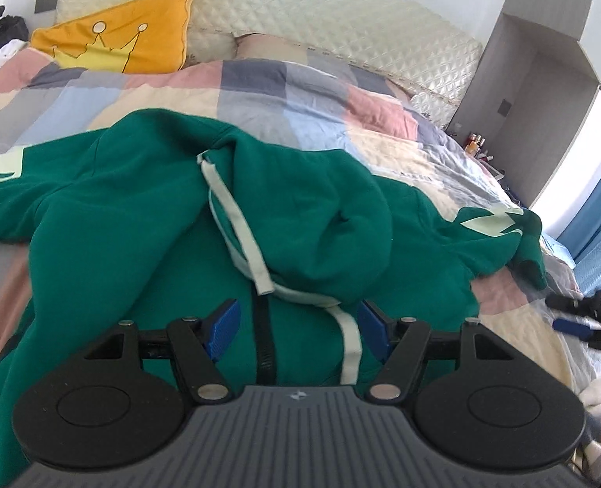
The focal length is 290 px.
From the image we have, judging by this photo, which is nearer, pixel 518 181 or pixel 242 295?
pixel 242 295

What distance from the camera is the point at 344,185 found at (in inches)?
14.22

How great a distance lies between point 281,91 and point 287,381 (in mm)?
670

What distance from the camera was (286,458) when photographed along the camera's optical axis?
0.042 meters

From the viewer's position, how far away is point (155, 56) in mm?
639

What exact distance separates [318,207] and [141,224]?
0.182 m

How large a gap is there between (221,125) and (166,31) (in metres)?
0.617

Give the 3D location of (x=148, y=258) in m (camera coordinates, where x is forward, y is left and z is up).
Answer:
(0.224, 0.128, -0.013)

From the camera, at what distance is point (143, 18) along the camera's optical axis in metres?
0.596

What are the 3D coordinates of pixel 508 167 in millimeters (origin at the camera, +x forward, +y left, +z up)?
(1271, -1133, 410)

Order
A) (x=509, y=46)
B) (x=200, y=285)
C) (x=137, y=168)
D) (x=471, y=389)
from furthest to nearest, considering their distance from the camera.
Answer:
(x=509, y=46)
(x=137, y=168)
(x=200, y=285)
(x=471, y=389)

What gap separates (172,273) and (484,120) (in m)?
1.626

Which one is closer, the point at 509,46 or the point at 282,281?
the point at 282,281

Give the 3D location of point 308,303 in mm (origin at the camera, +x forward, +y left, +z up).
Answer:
(249, -7, -51)

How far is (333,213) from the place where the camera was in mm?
309

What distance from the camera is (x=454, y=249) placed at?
399 mm

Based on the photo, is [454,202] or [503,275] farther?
[454,202]

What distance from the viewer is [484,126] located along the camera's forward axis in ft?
4.160

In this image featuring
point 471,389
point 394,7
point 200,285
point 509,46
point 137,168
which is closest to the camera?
point 471,389

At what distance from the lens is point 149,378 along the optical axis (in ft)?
0.199

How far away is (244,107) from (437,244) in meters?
0.482

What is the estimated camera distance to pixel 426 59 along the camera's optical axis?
963mm

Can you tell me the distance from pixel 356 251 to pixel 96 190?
0.263 m
